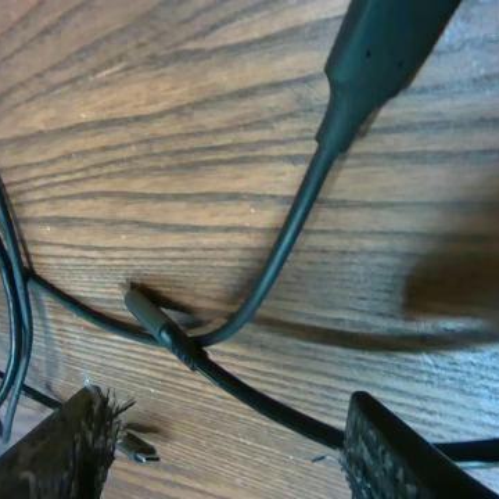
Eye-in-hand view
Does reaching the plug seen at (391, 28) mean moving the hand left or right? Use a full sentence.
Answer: In the photo, the plug seen at (391, 28) is found to the right of the gripper.
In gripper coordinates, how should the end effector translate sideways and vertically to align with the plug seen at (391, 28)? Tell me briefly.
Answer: It's 25 mm to the right and 73 mm up.
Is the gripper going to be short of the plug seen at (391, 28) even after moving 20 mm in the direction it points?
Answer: No.
